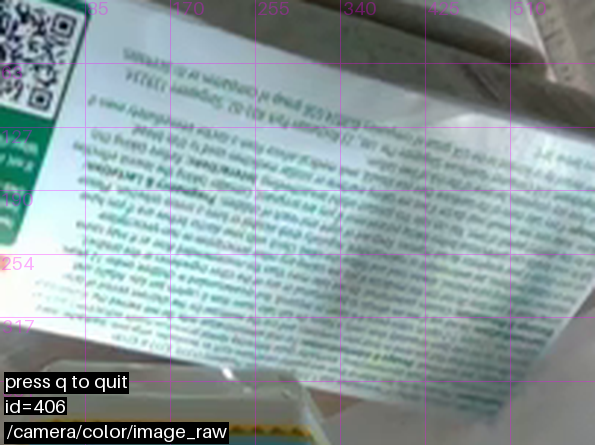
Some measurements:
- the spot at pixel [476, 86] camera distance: 13.0 cm
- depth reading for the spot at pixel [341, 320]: 13.6 cm
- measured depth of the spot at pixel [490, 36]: 15.8 cm
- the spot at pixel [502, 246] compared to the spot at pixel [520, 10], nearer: The spot at pixel [502, 246]
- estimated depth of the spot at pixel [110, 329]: 13.0 cm
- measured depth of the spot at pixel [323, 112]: 11.8 cm
